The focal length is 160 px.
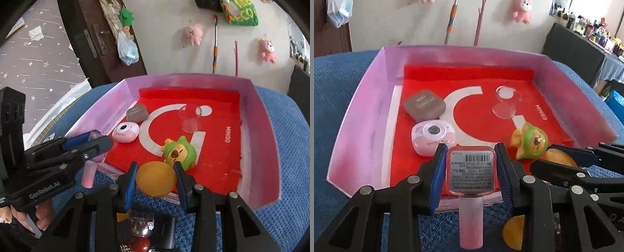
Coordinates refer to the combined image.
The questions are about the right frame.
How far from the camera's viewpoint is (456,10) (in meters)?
1.006

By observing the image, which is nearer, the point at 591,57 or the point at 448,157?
the point at 448,157

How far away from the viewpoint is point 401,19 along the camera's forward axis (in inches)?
38.64

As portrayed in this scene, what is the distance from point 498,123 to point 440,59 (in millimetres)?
142

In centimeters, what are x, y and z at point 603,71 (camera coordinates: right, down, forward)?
(101.4, -37.4, 87.3)

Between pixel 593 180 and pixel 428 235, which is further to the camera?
pixel 428 235

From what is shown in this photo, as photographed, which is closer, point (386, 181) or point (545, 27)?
point (386, 181)

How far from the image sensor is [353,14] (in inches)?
32.15

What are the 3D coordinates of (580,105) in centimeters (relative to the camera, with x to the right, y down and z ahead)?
(18.3, -2.8, 22.3)

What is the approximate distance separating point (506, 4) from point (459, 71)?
119.5 cm

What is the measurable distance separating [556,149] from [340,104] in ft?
1.033

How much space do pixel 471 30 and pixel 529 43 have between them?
0.595 m

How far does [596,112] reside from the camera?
0.629ft

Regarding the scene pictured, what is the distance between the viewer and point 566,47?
1113 mm

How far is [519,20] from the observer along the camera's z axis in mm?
1076

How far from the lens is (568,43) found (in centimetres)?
108.2

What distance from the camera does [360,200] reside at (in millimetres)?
60
